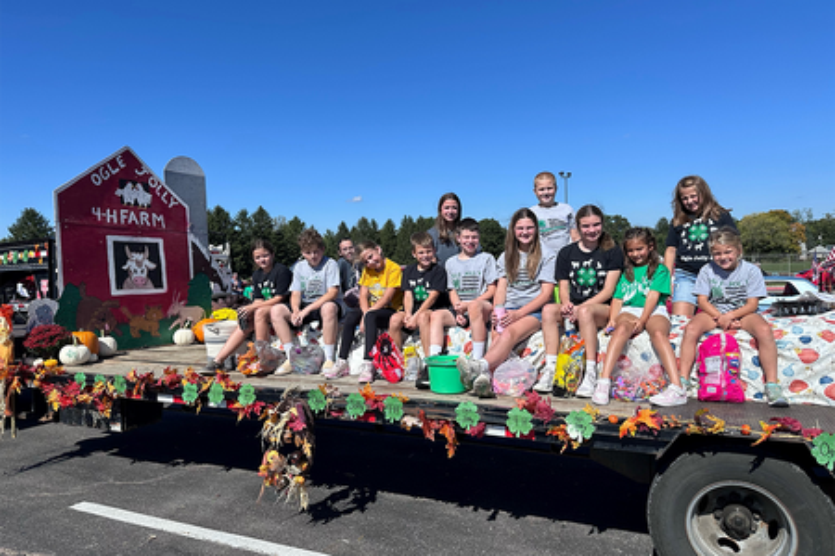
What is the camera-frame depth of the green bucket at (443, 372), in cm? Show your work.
Edge pixels: (445, 355), (445, 394)
Actual size across the view ≈ 25.0 cm
Size in the image = 394 − 355 = 39 px
Focal length ≈ 560 px
Distance from the camera = focal length × actual size ÷ size in the image = 560 × 25.0 ÷ 39 = 359.0 cm
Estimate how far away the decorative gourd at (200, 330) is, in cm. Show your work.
Edge pixels: (211, 318), (198, 341)
Actual size across the view ≈ 31.6 cm
Size in the image = √((211 − 198)² + (341 − 318)²) = 26 px
Distance from the camera = focal length × actual size ÷ size in the image = 560 × 31.6 ÷ 26 = 680.6 cm
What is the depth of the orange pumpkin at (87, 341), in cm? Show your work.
Edge pixels: (72, 332), (98, 353)
Actual size across the view ≈ 31.4 cm
Size in the image = √((98 − 72)² + (353 − 332)²) = 33 px
Distance from the camera = focal length × actual size ÷ size in the image = 560 × 31.4 ÷ 33 = 532.8 cm
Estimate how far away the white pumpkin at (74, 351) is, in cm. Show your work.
Edge pixels: (58, 353), (91, 354)
Actual size across the view ≈ 29.0 cm
Size in the image = √((91 − 58)² + (354 − 353)²) = 33 px
Distance from the camera = focal length × actual size ÷ size in the image = 560 × 29.0 ÷ 33 = 492.1 cm
